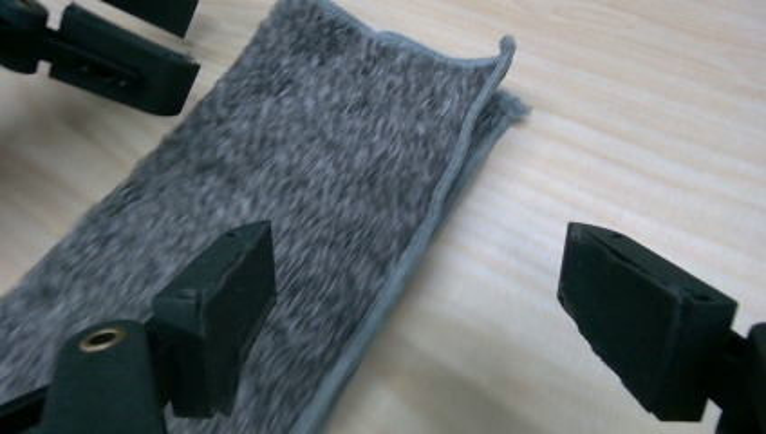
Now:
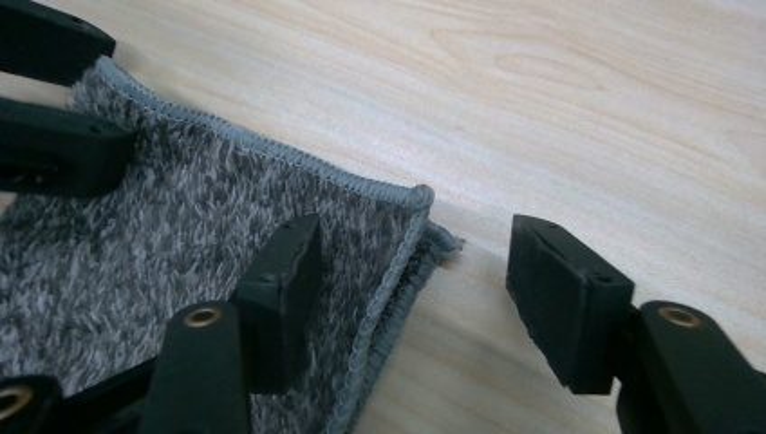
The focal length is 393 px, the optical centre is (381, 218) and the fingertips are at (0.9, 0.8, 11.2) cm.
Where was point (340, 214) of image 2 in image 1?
[447, 82]
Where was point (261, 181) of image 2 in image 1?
[395, 60]
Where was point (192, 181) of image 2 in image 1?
[345, 63]
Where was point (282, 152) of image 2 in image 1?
[410, 44]
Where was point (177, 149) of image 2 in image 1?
[337, 42]
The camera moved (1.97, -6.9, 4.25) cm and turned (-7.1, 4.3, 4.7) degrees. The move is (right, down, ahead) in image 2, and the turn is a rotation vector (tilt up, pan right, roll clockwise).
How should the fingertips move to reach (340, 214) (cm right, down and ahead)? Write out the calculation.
In image 1: (447, 82)
Lens distortion: small
Corrected for the turn = (447, 82) rotated by (7.1, -4.3, -4.7) degrees = (406, 22)
Parallax in y = 22 − 214 = -192 px
Pixels from centre = 22 − 218 = -196 px
Depth = (focal length × move down − pixels from centre × move ahead) / parallax = (393 × (-6.9) − (-196) × 4.25) / (-192) = (-2711.7 − (-833)) / (-192) = -1878.7 / (-192) = 9.8 cm
Right of the camera = (x − centre x) × depth / focal length = (340 − 381) × 9.8 / 393 = -1.0 cm
Down from the camera = (y − centre y) × depth / focal length = (214 − 218) × 9.8 / 393 = -0.1 cm
Offset = (right, down, depth) − fingertips = (-1.0, -0.1, 9.8) − (0.9, 0.8, 11.2) = (-1.9, -0.9, -1.4) cm
Between the fingers? maybe
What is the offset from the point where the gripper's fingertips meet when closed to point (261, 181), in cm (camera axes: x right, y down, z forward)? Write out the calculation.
In image 1: (395, 60)
Lens distortion: small
Corrected for the turn = (395, 60) rotated by (7.1, -4.3, -4.7) degrees = (350, 0)
Parallax in y = 0 − 181 = -181 px
Pixels from centre = 0 − 218 = -218 px
Depth = (focal length × move down − pixels from centre × move ahead) / parallax = (393 × (-6.9) − (-218) × 4.25) / (-181) = (-2711.7 − (-926.5)) / (-181) = -1785.2 / (-181) = 9.9 cm
Right of the camera = (x − centre x) × depth / focal length = (261 − 381) × 9.9 / 393 = -3.0 cm
Down from the camera = (y − centre y) × depth / focal length = (181 − 218) × 9.9 / 393 = -0.9 cm
Offset = (right, down, depth) − fingertips = (-3.0, -0.9, 9.9) − (0.9, 0.8, 11.2) = (-3.9, -1.7, -1.3) cm
Between the fingers? no
